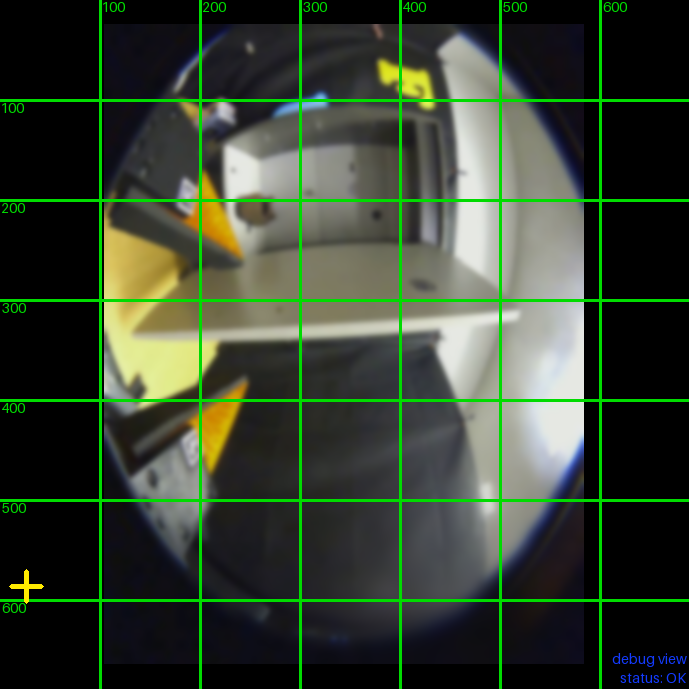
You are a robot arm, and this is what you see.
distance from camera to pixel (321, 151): 52.1 cm.
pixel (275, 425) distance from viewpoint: 89.4 cm.
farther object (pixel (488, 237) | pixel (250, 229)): Pixel (488, 237).
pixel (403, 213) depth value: 65.1 cm.
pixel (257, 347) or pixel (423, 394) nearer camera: Pixel (423, 394).
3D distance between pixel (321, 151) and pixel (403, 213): 39.3 cm.
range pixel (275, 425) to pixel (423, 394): 80.4 cm.
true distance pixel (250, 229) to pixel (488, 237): 135.5 cm.
